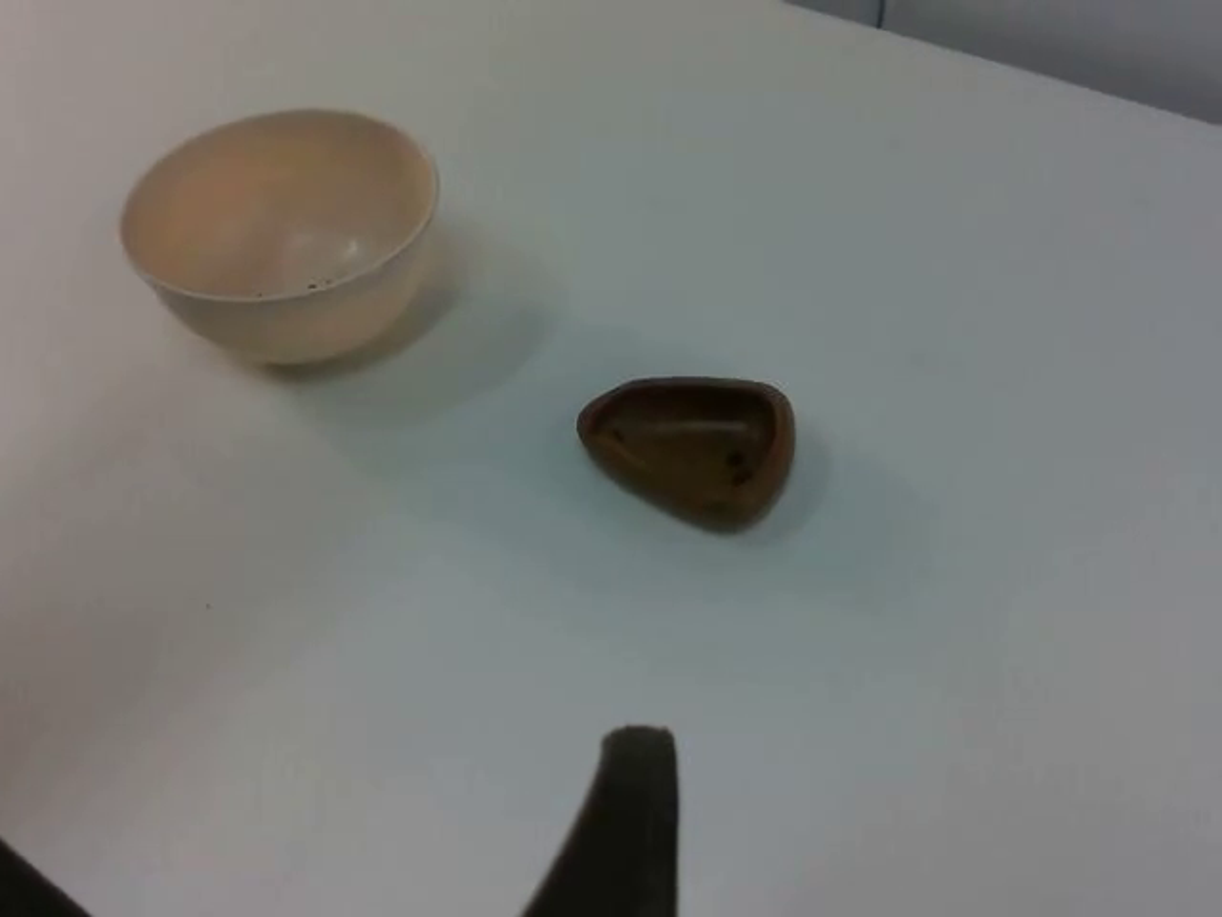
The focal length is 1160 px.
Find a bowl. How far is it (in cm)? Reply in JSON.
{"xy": [283, 232], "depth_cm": 59.8}
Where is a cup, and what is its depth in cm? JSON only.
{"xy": [694, 447], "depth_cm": 50.6}
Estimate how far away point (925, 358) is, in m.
0.55
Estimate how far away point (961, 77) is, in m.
0.71
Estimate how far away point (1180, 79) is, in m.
0.69
